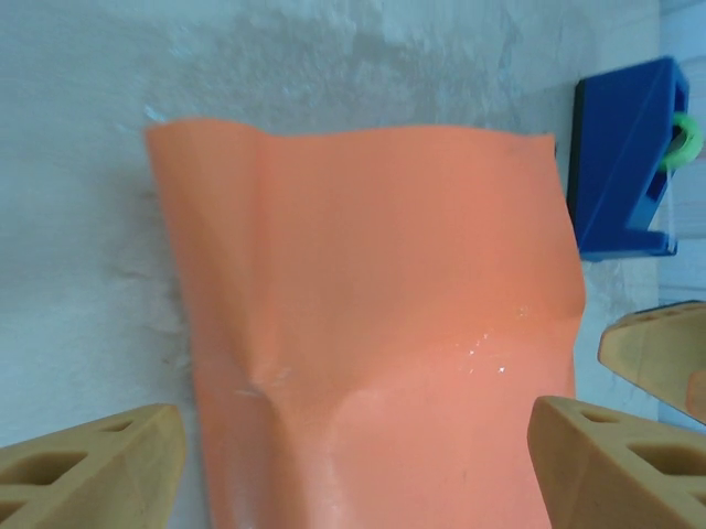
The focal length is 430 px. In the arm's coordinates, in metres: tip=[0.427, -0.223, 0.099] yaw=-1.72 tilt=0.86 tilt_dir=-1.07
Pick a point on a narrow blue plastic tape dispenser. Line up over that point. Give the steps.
Narrow blue plastic tape dispenser: pixel (623, 154)
Where the gripper would land: (199, 361)
Error right in the image ~ 0.313 m
Error up in the image ~ 0.125 m
Image right, in the arm's axes = (cos(yaw), sin(yaw)) = (cos(-1.72), sin(-1.72)) = (-0.149, -0.989)
Image up, in the arm's axes = (-sin(yaw), cos(yaw)) = (0.989, -0.149)
Move = error right * image right + error up * image up = 0.313 * (-0.149, -0.989) + 0.125 * (0.989, -0.149) = (0.077, -0.328) m
Target = tip + move = (0.427, -0.223) + (0.077, -0.328) = (0.504, -0.551) m
Distance to move = sqrt(0.077**2 + (-0.328)**2) = 0.337 m
Lined up to begin with (within 0.02 m)? 0.337 >= 0.02, so no
